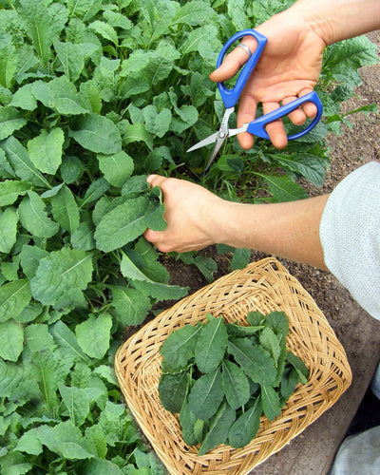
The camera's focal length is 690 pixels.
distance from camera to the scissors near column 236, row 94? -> 746 millimeters.
